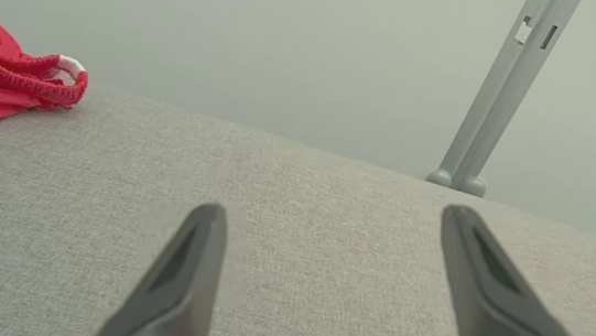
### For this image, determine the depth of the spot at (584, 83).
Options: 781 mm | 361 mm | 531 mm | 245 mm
781 mm

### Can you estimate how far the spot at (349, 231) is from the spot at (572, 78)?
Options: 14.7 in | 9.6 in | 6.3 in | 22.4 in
22.4 in

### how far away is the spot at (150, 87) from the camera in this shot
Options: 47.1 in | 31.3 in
31.3 in

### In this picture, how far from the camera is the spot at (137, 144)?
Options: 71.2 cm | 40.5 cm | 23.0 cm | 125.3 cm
40.5 cm

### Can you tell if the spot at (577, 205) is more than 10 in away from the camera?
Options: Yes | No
Yes

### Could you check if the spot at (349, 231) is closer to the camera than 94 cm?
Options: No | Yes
Yes

